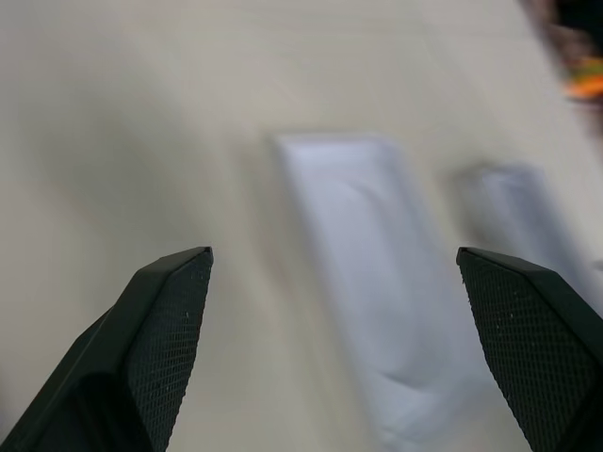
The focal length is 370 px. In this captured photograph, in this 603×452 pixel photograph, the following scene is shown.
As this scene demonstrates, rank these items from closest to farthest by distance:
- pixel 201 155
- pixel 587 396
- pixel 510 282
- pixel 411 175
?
pixel 587 396 < pixel 510 282 < pixel 201 155 < pixel 411 175

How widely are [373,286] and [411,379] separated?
55mm

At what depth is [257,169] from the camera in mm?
201

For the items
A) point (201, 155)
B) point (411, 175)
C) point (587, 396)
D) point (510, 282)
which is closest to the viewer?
point (587, 396)

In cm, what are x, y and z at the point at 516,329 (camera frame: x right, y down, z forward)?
(4.3, 2.1, 7.5)

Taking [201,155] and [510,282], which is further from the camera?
[201,155]

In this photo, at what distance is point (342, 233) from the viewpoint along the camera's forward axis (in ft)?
0.708

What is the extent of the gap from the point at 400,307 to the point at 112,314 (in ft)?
0.607

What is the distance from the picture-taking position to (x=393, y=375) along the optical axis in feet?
0.662

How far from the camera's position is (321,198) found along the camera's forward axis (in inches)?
8.48

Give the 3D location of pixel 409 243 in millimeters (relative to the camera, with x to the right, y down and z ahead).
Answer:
(70, 10, 241)

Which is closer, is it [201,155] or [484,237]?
[201,155]

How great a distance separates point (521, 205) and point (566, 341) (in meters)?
0.308

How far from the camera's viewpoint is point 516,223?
315 millimetres

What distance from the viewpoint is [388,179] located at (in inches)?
9.86

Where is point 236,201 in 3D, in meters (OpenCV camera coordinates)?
(-0.033, -0.013, 0.189)

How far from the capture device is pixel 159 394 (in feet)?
0.214

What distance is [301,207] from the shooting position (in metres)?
0.207

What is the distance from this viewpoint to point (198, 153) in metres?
0.187

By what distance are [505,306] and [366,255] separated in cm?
14.2

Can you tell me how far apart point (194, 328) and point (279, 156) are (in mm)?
140

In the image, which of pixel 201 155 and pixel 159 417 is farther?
pixel 201 155

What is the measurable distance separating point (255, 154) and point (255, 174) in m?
0.012
